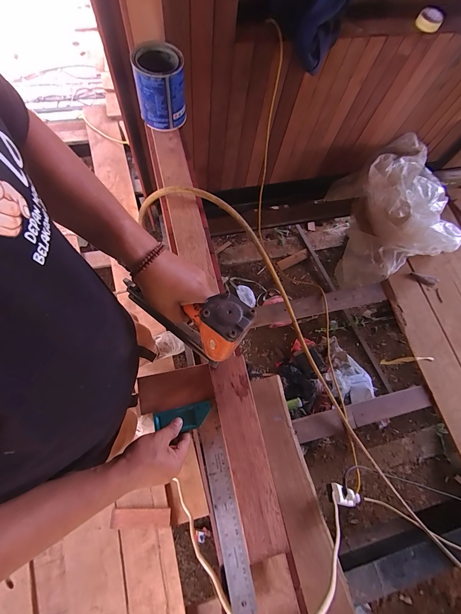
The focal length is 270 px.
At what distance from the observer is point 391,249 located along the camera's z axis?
1.283 metres

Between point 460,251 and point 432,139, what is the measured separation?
53.7 centimetres

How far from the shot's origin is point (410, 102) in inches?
41.62

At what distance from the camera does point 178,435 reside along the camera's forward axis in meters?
0.457

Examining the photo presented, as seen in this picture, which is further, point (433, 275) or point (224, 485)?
point (433, 275)

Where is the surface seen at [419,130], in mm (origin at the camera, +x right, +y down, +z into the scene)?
(839, -784, 1247)

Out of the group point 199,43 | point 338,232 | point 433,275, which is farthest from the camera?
point 338,232

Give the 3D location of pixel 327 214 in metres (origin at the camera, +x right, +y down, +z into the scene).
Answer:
(0.511, -0.488, 1.465)

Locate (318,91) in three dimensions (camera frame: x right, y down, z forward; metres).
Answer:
(0.310, -0.767, 0.990)

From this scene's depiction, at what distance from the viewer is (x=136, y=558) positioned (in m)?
0.974

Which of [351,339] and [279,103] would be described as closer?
[279,103]

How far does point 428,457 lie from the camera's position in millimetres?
1831

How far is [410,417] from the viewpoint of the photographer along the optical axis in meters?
1.938

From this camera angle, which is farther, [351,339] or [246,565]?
[351,339]

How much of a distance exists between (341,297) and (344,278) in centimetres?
22.9

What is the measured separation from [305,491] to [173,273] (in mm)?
1023

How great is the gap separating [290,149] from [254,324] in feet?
2.676

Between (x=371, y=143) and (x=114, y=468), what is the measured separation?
1485 millimetres

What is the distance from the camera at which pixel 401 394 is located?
113.6 centimetres

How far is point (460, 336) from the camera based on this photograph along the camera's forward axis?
4.048 feet

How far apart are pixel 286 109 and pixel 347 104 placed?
0.229 meters

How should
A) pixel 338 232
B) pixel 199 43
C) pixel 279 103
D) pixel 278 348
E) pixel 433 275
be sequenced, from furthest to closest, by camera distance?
pixel 338 232 → pixel 278 348 → pixel 433 275 → pixel 279 103 → pixel 199 43

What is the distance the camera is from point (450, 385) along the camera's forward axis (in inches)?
45.69
